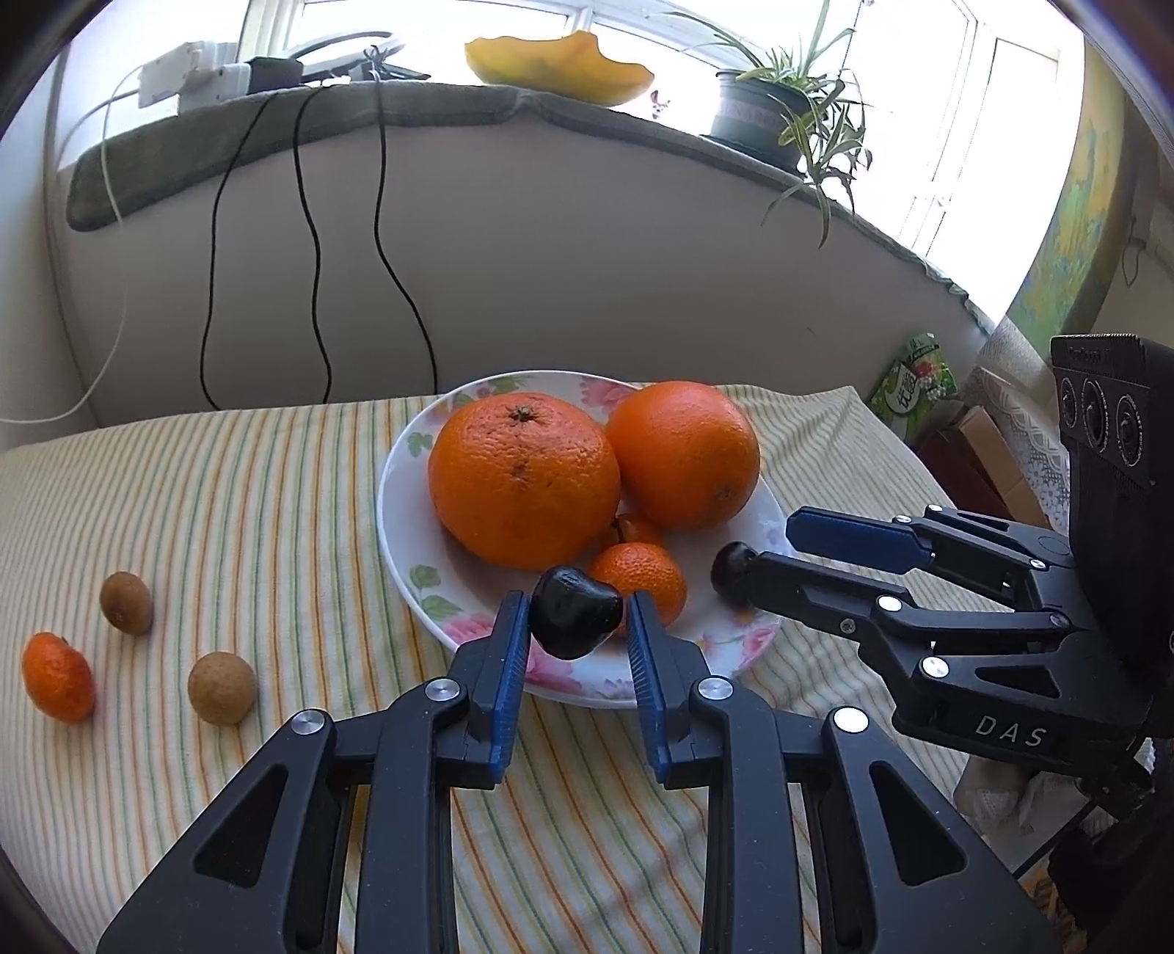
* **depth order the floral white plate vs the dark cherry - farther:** the floral white plate
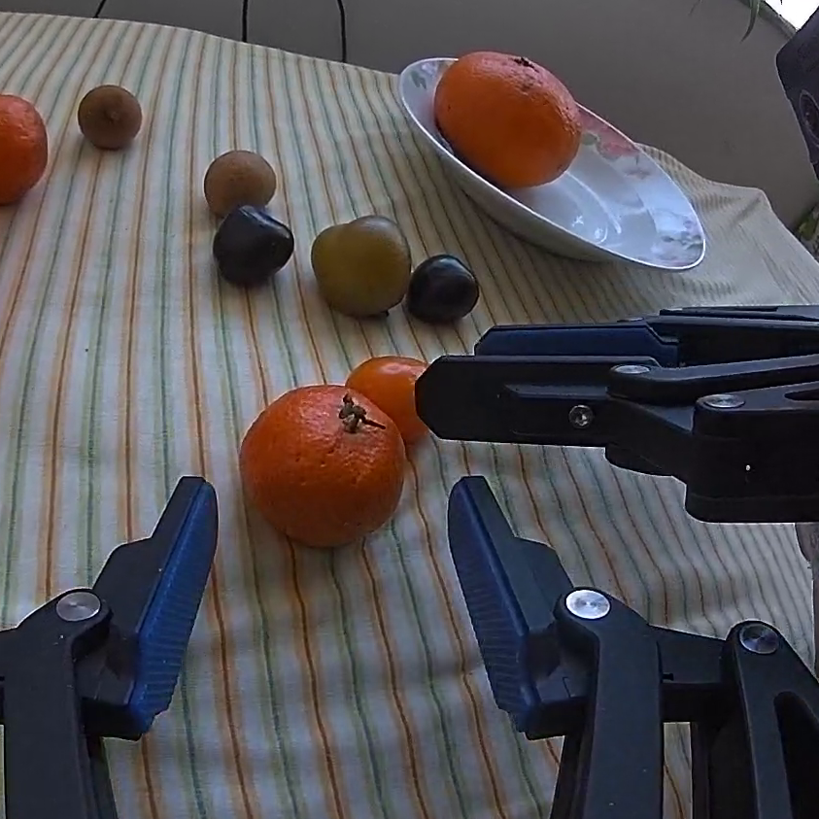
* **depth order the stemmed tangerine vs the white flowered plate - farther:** the white flowered plate
